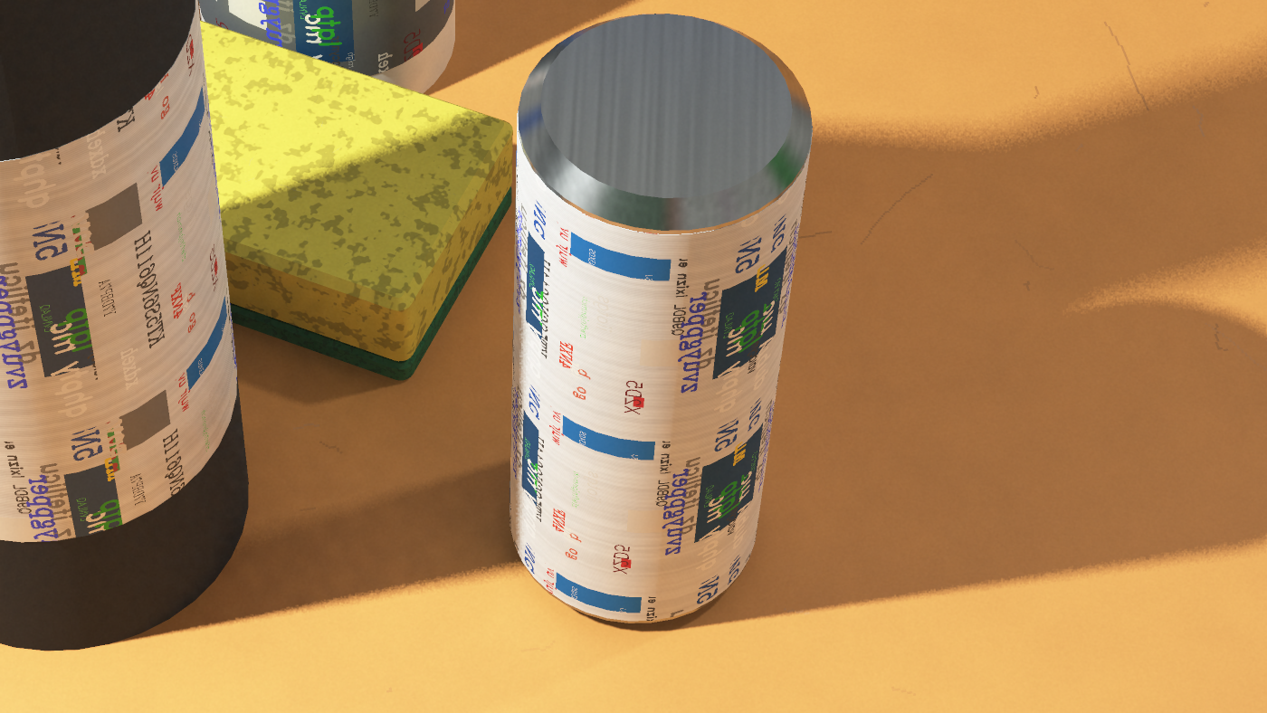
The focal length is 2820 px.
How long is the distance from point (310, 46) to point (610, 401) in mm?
165

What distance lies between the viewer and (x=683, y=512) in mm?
558

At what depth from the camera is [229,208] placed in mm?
622

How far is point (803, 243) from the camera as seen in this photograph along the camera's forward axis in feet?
2.165

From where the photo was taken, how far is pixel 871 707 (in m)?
0.583

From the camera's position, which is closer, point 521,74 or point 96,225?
point 96,225

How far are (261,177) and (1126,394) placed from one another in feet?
0.657

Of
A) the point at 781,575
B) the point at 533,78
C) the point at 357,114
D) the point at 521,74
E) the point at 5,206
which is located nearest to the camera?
the point at 5,206

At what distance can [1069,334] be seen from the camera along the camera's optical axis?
25.46 inches

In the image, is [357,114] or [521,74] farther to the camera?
[521,74]

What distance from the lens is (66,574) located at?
0.561m

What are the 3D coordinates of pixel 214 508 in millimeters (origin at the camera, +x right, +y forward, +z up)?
(-86, 579, -31)

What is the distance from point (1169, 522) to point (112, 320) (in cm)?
24.1

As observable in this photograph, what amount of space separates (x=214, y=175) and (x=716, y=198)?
0.100 metres

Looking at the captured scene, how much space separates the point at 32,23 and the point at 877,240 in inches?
10.49

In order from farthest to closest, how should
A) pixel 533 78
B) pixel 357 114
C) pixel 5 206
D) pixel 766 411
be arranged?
pixel 357 114 > pixel 766 411 > pixel 533 78 > pixel 5 206

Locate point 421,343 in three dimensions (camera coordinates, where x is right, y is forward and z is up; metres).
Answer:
(-0.047, 0.629, 0.003)

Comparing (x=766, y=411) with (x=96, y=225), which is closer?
(x=96, y=225)

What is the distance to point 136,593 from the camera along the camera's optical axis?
0.574m

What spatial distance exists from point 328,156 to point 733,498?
13.3 centimetres

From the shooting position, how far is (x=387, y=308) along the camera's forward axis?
60.9 cm

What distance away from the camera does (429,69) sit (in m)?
0.680

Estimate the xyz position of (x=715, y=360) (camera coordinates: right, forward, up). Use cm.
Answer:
(1.5, 52.2, -0.1)
